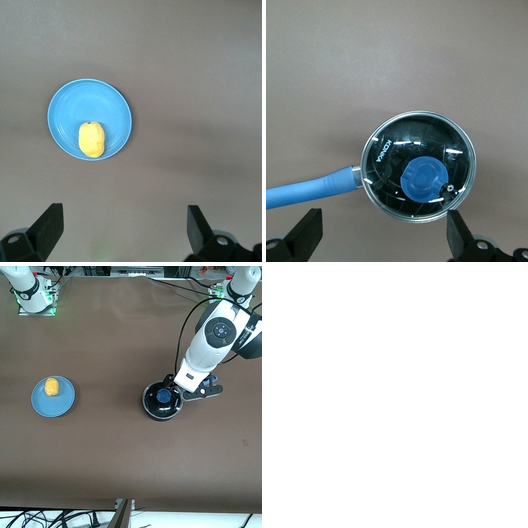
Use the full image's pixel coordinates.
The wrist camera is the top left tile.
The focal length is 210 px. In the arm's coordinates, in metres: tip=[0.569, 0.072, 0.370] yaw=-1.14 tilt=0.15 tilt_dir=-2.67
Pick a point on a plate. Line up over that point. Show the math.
Plate: pixel (71, 108)
Going straight down, the gripper lands at: (134, 117)
Error right in the picture ≈ -0.149 m
Error up in the picture ≈ 0.025 m
Picture right, in the arm's axes = (cos(yaw), sin(yaw)) = (cos(-1.14), sin(-1.14)) = (0.418, -0.909)
Picture up, in the arm's axes = (-sin(yaw), cos(yaw)) = (0.909, 0.418)
Move = error right × picture right + error up × picture up = -0.149 × (0.418, -0.909) + 0.025 × (0.909, 0.418) = (-0.040, 0.146) m
New position = tip + move = (0.569, 0.072) + (-0.040, 0.146) = (0.529, 0.218) m
Distance to move = √((-0.040)² + 0.146²) = 0.151 m
Lined up before the move (within 0.02 m)? 0.151 ≥ 0.02, so no
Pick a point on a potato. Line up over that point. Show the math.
Potato: pixel (91, 140)
Going straight down, the gripper lands at: (134, 117)
Error right in the picture ≈ -0.097 m
Error up in the picture ≈ -0.043 m
Picture right, in the arm's axes = (cos(yaw), sin(yaw)) = (cos(-1.14), sin(-1.14)) = (0.418, -0.909)
Picture up, in the arm's axes = (-sin(yaw), cos(yaw)) = (0.909, 0.418)
Move = error right × picture right + error up × picture up = -0.097 × (0.418, -0.909) + (-0.043) × (0.909, 0.418) = (-0.080, 0.070) m
New position = tip + move = (0.569, 0.072) + (-0.080, 0.070) = (0.489, 0.142) m
Distance to move = √((-0.080)² + 0.070²) = 0.106 m
Lined up before the move (within 0.02 m)? 0.106 ≥ 0.02, so no
